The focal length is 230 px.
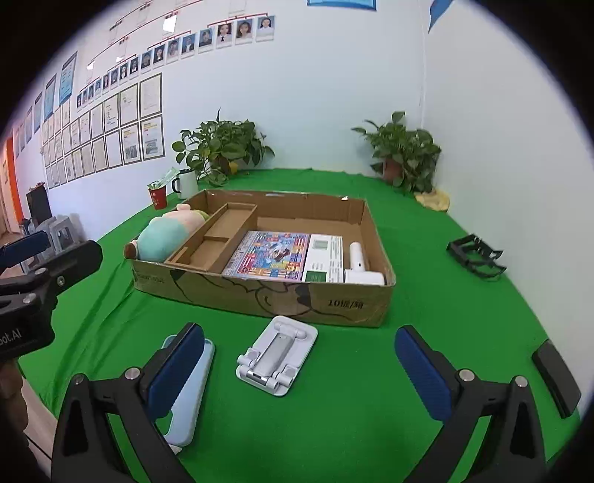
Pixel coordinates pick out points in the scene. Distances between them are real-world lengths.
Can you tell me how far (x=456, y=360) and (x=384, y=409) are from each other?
13.8 centimetres

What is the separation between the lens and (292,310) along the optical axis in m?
0.307

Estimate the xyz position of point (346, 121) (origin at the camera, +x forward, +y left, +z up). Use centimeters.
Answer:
(106.0, -25.8, 73.1)

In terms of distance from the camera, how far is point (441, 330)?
0.294 m

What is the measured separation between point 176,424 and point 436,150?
3.915 feet

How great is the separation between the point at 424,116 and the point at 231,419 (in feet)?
4.547

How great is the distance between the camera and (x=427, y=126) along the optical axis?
89.9 cm

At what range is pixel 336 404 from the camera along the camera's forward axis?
21.1 cm

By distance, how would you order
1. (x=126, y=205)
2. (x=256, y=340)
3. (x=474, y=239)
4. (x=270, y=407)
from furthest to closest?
1. (x=126, y=205)
2. (x=474, y=239)
3. (x=256, y=340)
4. (x=270, y=407)

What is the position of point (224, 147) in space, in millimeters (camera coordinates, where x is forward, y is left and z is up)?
(939, 347, 509)

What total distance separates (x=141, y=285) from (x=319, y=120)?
1155 mm

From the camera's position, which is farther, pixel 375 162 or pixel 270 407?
pixel 375 162

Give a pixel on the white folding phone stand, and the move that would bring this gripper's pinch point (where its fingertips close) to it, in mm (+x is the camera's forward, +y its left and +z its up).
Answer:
(277, 358), offset (116, 25, -82)

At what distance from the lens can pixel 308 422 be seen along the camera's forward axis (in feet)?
0.635

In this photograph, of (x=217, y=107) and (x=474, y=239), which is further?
(x=217, y=107)

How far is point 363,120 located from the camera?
1042mm

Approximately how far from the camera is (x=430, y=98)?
80.3 centimetres

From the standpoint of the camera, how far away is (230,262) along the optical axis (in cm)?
37.2
